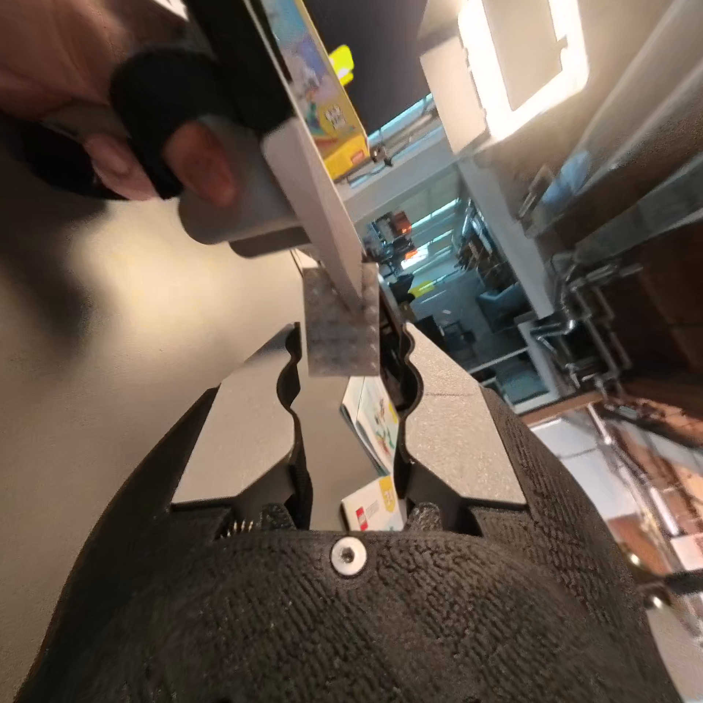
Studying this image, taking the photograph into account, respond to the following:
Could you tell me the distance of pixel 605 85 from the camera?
2.529 m

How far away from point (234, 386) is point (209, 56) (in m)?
0.104

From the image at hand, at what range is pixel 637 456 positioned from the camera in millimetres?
4581

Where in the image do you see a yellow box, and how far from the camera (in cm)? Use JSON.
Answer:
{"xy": [338, 125], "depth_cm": 28.7}

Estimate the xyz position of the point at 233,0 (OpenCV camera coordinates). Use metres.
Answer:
(-0.031, -0.093, 0.078)

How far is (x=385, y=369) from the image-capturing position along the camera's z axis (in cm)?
333.1

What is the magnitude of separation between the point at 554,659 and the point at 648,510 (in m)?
7.016

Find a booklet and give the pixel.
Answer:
(376, 430)

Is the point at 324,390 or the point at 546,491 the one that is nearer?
the point at 546,491

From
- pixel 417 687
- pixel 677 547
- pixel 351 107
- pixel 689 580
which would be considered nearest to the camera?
pixel 417 687

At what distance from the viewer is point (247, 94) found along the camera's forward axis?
87mm

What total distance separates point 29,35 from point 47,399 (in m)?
0.116

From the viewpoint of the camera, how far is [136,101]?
3.58 inches

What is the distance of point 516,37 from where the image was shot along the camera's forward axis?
337mm

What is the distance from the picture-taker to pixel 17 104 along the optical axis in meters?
0.114

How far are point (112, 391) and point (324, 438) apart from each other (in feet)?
0.537

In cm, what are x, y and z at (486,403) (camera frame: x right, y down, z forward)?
(4.0, 1.5, 8.7)

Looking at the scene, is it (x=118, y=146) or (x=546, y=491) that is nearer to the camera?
(x=546, y=491)

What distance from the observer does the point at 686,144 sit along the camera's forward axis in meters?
2.299
